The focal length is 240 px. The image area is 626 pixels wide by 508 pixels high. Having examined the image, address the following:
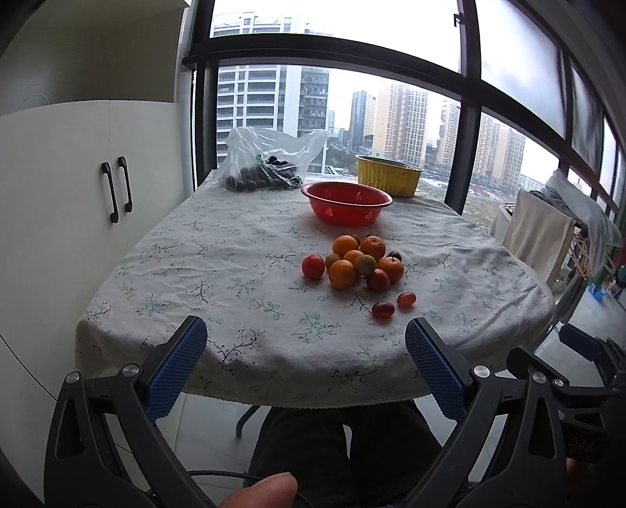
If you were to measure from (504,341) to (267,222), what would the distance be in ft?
1.542

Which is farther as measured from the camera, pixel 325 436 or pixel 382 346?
pixel 325 436

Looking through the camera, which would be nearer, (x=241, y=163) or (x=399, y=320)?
(x=399, y=320)

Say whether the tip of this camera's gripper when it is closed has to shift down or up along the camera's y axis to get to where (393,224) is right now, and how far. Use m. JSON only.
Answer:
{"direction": "up", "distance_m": 0.094}

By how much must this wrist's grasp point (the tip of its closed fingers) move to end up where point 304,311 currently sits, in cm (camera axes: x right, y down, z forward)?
(-0.1, 3.5, 14.3)

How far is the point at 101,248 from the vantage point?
0.357 m

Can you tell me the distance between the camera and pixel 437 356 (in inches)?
2.93

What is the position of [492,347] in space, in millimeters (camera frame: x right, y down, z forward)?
(247, 127, 230)

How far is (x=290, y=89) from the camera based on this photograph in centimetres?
81.1

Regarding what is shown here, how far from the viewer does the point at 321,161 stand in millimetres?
985

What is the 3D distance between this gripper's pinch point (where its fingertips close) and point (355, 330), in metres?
0.140

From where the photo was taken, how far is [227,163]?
25.37 inches

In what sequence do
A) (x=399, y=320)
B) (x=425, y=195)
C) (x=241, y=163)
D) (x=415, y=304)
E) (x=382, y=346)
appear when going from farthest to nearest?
(x=425, y=195) → (x=241, y=163) → (x=415, y=304) → (x=399, y=320) → (x=382, y=346)

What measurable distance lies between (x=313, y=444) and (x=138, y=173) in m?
0.683

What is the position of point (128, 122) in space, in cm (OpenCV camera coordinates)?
(-40.6, -29.2, 38.2)

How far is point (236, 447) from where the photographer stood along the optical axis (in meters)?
0.632

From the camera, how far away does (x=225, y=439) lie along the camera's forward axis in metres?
0.655

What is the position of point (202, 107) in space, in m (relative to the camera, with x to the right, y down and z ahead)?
(-0.369, -0.512, 0.695)

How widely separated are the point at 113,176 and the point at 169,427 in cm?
88.2

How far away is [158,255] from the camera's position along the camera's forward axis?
34.3 centimetres

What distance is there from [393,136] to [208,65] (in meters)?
0.813

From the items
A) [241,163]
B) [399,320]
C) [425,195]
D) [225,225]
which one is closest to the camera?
[399,320]

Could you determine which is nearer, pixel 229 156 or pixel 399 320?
pixel 399 320

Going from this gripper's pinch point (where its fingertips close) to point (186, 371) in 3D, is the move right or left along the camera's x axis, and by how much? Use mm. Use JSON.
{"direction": "left", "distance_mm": 49}

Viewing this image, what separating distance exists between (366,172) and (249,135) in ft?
1.249

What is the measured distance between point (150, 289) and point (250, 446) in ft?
2.452

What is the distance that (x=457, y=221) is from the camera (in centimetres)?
57.5
